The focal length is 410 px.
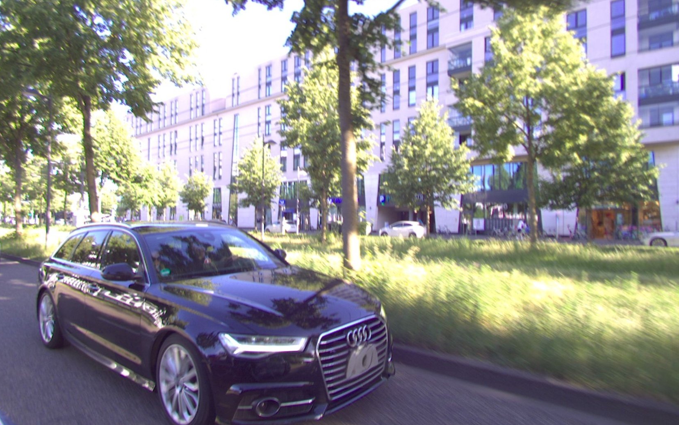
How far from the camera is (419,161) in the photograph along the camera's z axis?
29453 millimetres

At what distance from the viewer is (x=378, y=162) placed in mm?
22233

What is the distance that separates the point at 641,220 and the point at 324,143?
94.8ft

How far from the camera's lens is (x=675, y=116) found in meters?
32.5

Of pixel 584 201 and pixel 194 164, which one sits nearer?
pixel 584 201

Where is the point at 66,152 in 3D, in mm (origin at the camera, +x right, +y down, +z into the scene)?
(-15773, -3358, 22828)

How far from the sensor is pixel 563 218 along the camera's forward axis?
37.0 meters

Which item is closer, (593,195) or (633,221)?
(593,195)

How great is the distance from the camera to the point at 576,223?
36417 millimetres

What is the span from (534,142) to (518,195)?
26093mm

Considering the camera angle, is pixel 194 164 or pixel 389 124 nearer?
pixel 389 124

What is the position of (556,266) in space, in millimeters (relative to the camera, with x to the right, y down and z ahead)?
(6595, 1596, 12867)

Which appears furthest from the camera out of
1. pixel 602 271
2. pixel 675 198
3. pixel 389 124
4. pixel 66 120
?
pixel 675 198

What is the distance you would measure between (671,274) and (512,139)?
6.11 m

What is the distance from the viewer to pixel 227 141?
223 ft

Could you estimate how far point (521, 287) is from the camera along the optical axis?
656 cm

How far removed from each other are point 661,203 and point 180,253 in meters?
38.6

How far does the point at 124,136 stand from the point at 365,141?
94.5ft

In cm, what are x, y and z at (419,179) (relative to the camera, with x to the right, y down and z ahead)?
(575, -234, 2997)

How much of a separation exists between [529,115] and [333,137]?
8.04m

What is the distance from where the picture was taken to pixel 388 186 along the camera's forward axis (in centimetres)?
2967

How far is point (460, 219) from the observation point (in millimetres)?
42977

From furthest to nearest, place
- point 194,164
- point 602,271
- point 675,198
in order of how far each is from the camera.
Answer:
point 194,164 > point 675,198 > point 602,271
